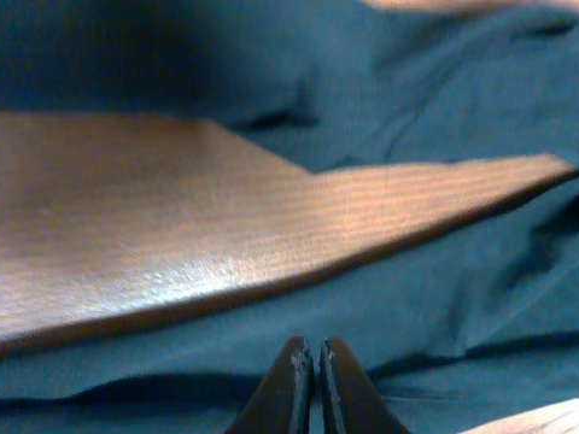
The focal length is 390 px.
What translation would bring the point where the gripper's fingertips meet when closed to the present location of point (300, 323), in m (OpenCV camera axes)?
(0.000, 0.016, 0.087)

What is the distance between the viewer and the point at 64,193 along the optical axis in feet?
0.494

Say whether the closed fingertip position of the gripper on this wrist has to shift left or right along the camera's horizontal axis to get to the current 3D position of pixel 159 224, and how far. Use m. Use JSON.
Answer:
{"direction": "left", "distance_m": 0.058}

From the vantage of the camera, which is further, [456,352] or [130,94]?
[456,352]

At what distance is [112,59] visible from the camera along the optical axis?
15.5 centimetres

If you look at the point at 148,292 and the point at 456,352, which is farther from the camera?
the point at 456,352

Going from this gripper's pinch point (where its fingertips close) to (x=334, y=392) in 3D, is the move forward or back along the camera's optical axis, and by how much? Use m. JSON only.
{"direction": "back", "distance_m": 0.028}

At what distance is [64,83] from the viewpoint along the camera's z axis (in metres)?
0.150

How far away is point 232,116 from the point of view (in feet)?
0.554

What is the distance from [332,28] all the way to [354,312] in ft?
0.439

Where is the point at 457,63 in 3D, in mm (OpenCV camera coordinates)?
(85, -78, 191)

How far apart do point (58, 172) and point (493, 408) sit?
248 millimetres

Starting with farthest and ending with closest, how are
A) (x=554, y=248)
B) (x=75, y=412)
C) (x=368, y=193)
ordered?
(x=554, y=248), (x=368, y=193), (x=75, y=412)

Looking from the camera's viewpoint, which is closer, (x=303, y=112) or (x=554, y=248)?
(x=303, y=112)

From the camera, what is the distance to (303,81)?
169 mm

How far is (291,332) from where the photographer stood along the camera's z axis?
0.180m

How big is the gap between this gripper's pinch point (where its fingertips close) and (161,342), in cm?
8.9

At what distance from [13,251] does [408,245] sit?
170 mm

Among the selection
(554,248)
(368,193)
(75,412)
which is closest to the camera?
(75,412)

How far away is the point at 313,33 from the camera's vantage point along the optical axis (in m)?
0.170

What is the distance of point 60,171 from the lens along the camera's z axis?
150 millimetres

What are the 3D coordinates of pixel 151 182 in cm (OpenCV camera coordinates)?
(-5.5, -1.4, 16.1)

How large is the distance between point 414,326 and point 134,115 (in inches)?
6.55

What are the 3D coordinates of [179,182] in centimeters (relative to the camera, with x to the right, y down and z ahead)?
(-4.5, -1.4, 16.4)

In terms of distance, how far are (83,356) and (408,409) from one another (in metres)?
0.155

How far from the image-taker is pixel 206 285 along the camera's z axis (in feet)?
0.551

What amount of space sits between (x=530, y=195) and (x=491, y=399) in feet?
0.406
